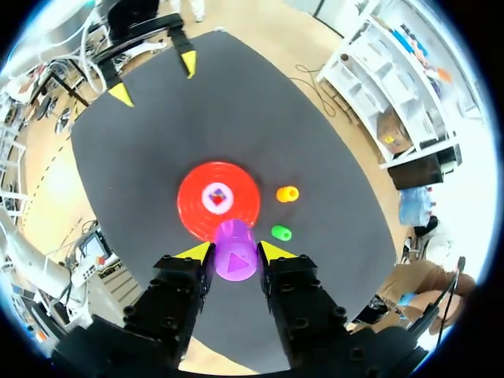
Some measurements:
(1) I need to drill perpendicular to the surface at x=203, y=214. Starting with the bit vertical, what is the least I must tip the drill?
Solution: 2 deg
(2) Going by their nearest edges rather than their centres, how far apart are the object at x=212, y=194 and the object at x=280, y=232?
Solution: 4.5 centimeters
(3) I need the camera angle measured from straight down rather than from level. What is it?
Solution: 12 deg
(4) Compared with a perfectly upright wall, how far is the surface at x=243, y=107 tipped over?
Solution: 90 deg
